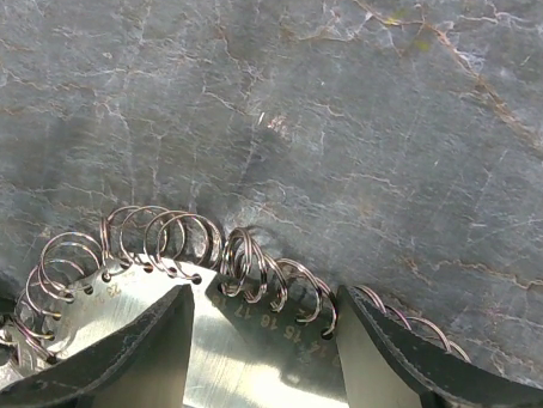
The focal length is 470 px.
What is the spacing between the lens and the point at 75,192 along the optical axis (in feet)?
0.592

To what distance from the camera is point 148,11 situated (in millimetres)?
170

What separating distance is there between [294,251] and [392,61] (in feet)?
0.221

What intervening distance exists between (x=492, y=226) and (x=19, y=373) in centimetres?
18.9

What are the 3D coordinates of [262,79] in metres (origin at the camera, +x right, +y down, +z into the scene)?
(-0.003, -0.041, 0.158)

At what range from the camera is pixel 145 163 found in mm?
172

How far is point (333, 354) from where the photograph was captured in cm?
15.1

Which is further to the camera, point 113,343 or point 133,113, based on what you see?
point 133,113

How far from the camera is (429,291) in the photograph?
0.472ft

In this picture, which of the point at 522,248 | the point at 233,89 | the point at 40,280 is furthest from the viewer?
the point at 40,280

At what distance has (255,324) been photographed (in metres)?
0.159

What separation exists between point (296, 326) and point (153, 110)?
0.091m

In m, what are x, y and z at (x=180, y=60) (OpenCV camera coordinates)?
(-0.032, -0.050, 0.167)

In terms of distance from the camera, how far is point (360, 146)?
0.150 m

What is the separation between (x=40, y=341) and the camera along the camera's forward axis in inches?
7.26

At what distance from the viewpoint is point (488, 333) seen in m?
0.139

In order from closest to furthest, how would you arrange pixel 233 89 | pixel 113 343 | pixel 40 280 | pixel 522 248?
pixel 113 343
pixel 522 248
pixel 233 89
pixel 40 280

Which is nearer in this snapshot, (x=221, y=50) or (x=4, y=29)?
(x=221, y=50)

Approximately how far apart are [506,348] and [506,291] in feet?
0.057

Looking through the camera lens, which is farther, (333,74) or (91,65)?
(91,65)

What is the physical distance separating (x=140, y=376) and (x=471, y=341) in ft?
0.334

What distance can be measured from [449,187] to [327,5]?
6.9 centimetres

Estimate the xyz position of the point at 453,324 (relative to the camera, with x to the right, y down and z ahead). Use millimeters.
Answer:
(56, 37, 142)
